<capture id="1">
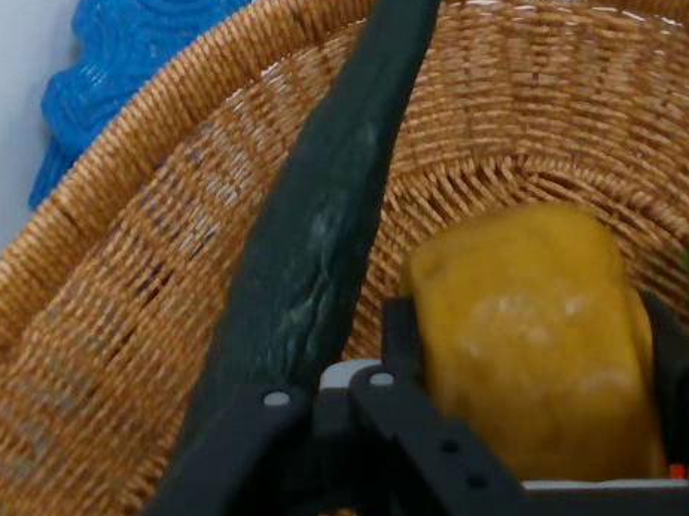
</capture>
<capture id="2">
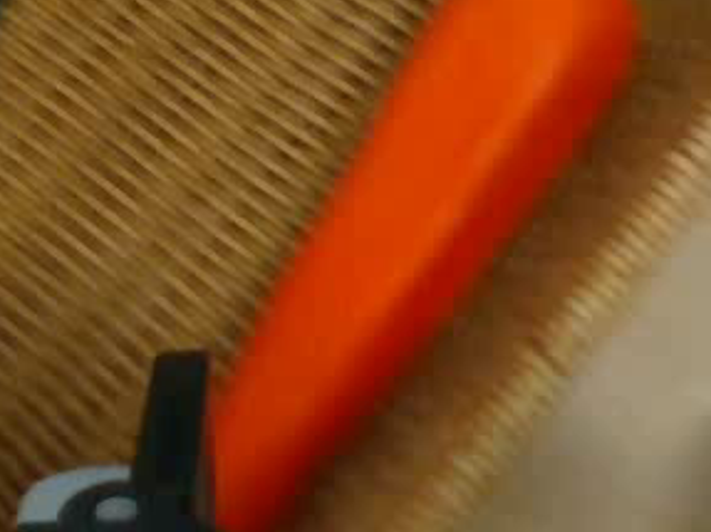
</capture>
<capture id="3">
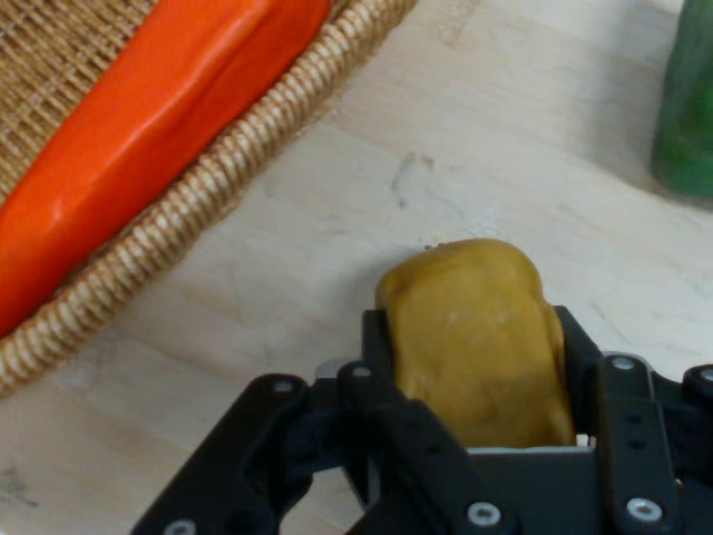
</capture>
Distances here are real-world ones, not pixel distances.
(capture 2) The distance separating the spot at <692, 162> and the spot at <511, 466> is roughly 9.9 centimetres.
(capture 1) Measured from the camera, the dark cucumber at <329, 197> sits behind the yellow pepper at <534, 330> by 7.8 centimetres.
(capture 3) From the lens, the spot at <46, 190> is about 19.8 centimetres away.
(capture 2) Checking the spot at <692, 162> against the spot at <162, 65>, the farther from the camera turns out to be the spot at <162, 65>.
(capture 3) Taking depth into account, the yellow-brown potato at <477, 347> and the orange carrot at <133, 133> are 11.8 centimetres apart.
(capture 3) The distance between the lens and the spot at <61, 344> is 15.0 centimetres.
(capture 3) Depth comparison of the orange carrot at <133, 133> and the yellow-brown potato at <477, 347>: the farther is the orange carrot.
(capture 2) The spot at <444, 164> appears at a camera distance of 32.0 centimetres.
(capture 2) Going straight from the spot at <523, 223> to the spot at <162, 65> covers 10.6 centimetres.
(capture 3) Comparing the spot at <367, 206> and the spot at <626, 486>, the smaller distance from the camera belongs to the spot at <626, 486>.
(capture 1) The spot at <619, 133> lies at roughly 30.8 centimetres from the camera.
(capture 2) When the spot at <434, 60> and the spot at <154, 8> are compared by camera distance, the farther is the spot at <154, 8>.
